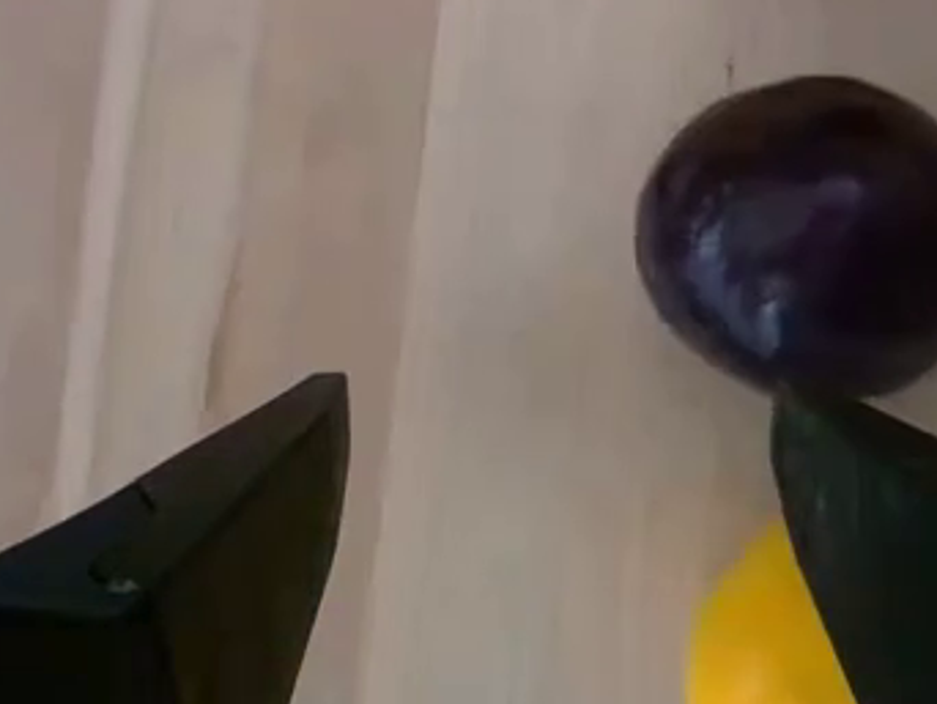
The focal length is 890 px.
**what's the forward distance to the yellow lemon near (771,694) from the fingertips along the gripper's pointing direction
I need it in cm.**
Around 3.3cm.

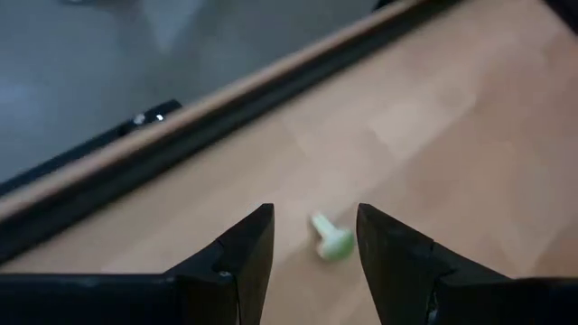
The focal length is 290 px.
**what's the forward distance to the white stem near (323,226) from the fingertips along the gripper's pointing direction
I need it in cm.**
Around 8.5cm.

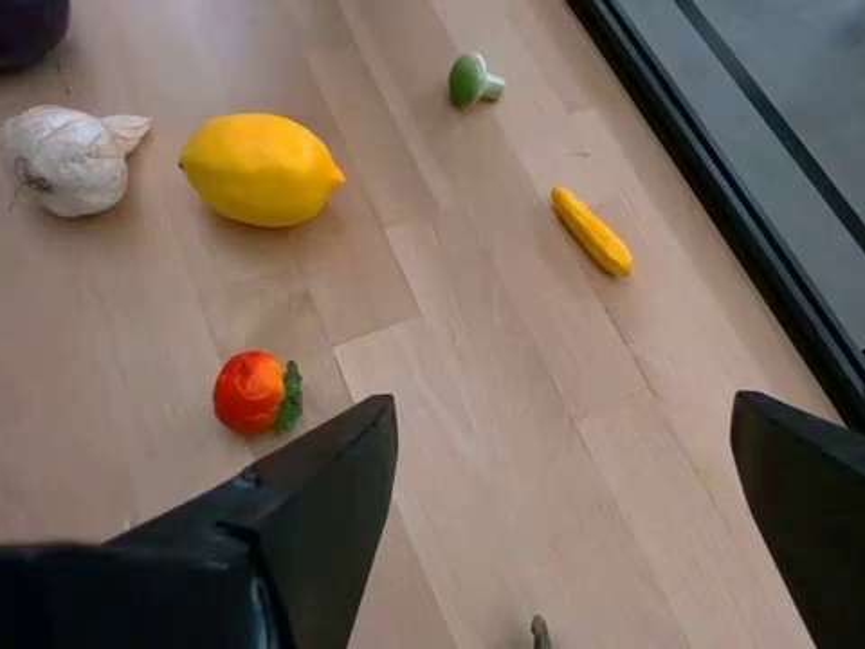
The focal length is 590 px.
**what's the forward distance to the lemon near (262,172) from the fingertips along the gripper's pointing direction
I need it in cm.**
Around 17.0cm.

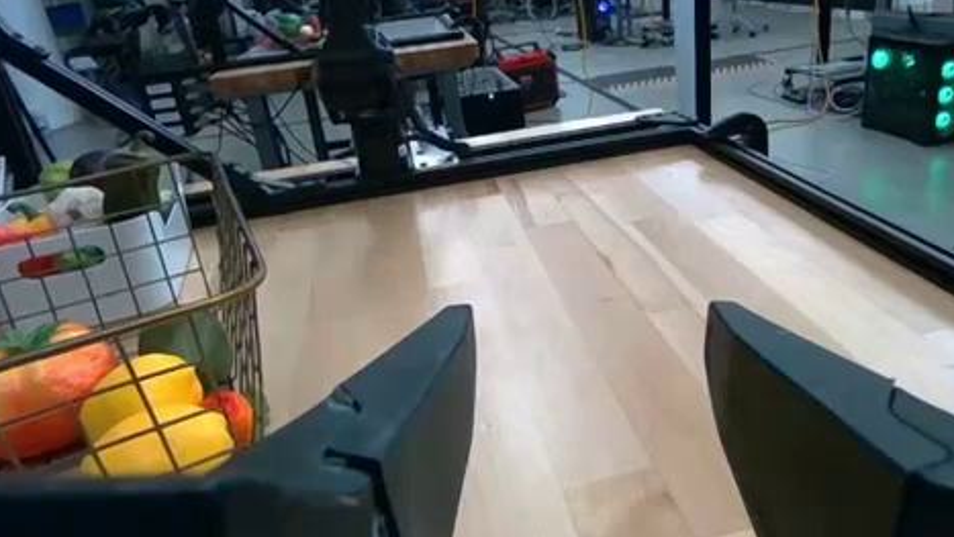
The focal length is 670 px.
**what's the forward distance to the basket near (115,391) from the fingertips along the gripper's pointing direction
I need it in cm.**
Around 18.6cm.

